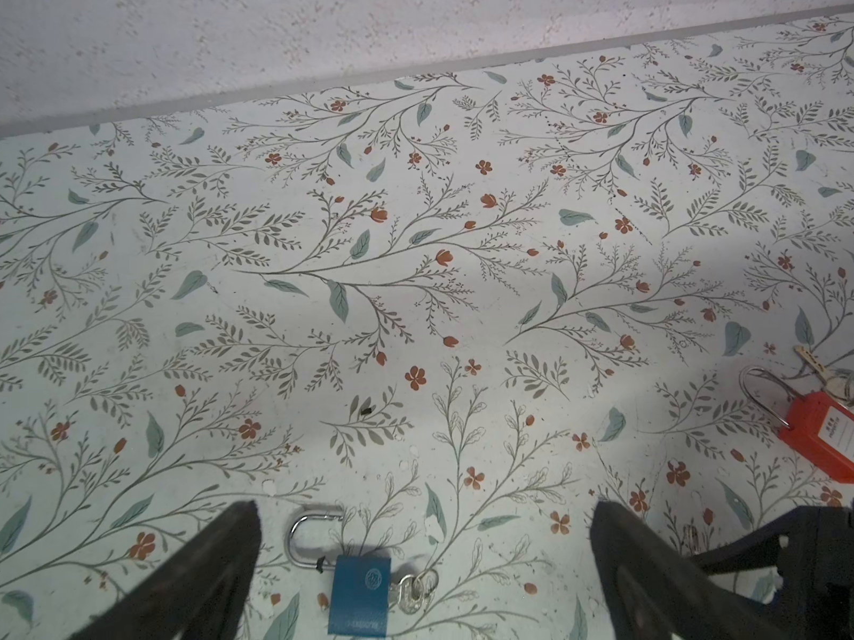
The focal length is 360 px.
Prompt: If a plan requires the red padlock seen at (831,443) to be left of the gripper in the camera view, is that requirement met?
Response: no

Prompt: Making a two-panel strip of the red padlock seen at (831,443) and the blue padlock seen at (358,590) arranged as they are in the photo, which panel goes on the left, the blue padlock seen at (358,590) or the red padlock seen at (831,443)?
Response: the blue padlock

